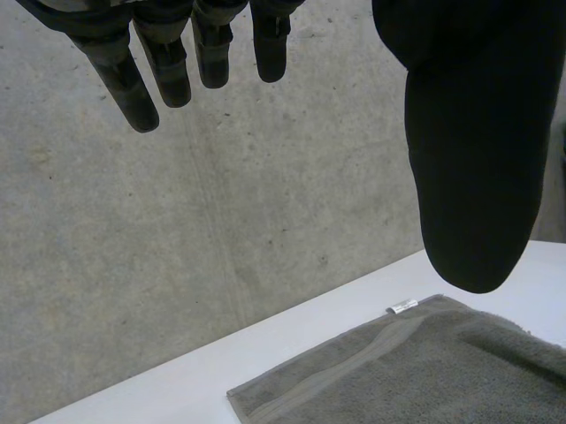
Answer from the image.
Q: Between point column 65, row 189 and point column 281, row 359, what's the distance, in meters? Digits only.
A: 0.453
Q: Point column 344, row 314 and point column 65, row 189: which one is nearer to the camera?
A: point column 65, row 189
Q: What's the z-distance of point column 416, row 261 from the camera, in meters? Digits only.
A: 0.847
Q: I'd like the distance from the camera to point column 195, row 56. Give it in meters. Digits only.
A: 0.652
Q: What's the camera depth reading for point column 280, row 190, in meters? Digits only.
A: 0.737
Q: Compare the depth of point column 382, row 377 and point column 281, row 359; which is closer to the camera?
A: point column 382, row 377
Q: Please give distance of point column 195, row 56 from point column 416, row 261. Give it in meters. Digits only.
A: 0.672
